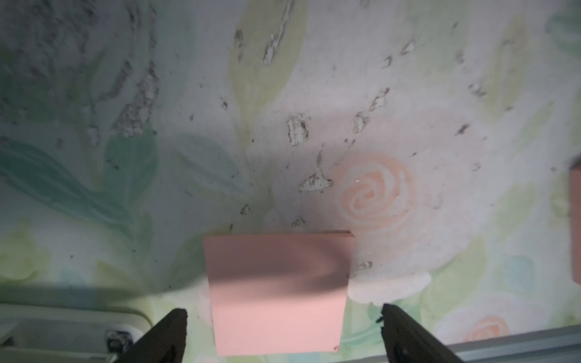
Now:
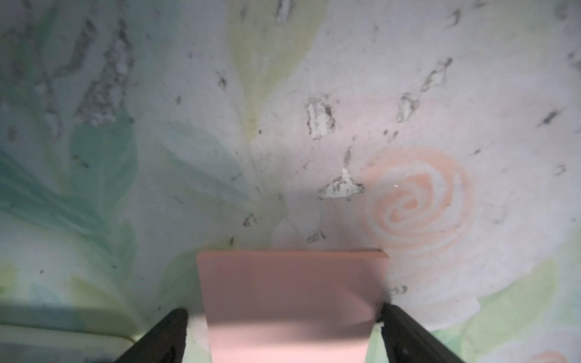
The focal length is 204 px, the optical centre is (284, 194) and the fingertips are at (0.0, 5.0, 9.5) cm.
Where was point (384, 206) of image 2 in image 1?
[349, 196]
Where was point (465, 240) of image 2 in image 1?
[413, 222]
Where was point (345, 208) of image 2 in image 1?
[319, 198]
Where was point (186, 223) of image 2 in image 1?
[194, 212]
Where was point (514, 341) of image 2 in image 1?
[462, 307]
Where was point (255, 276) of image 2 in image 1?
[250, 255]
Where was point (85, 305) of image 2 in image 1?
[106, 286]
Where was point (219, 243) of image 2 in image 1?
[221, 228]
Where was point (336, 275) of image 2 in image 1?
[315, 253]
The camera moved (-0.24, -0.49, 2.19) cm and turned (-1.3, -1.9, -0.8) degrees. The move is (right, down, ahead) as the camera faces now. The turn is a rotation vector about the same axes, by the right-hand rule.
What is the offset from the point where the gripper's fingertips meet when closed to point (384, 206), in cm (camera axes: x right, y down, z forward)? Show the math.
In image 1: (349, 196)
Lens distortion: small
Corrected for the turn = (349, 196) rotated by (1.3, 1.9, 0.8) degrees = (357, 192)
Parallax in x = 357 − 384 = -27 px
Pixels from centre = 357 − 284 = 73 px
Depth = (focal length × move right − pixels from centre × move ahead) / parallax = (204 × (-0.24) − 73 × 2.19) / (-27) = (-48.96 − 159.87) / (-27) = -208.83 / (-27) = 7.7 cm
Right of the camera = (x − centre x) × depth / focal length = (384 − 284) × 7.7 / 204 = 3.8 cm
Down from the camera = (y − centre y) × depth / focal length = (206 − 194) × 7.7 / 204 = 0.5 cm
Offset = (right, down, depth) − fingertips = (3.8, 0.5, 7.7) − (0.0, 5.0, 9.5) = (3.8, -4.5, -1.8) cm
Between the fingers? no
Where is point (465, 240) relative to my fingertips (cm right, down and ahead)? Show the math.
In image 1: (413, 222)
Lens distortion: small
Corrected for the turn = (413, 222) rotated by (1.3, 1.9, 0.8) degrees = (422, 220)
Parallax in x = 422 − 465 = -43 px
Pixels from centre = 422 − 284 = 138 px
Depth = (focal length × move right − pixels from centre × move ahead) / parallax = (204 × (-0.24) − 138 × 2.19) / (-43) = (-48.96 − 302.22) / (-43) = -351.18 / (-43) = 8.2 cm
Right of the camera ≈ 7.3 cm
Down from the camera ≈ 1.7 cm
Offset = (right, down, depth) − fingertips = (7.3, 1.7, 8.2) − (0.0, 5.0, 9.5) = (7.3, -3.3, -1.3) cm
Between the fingers? no
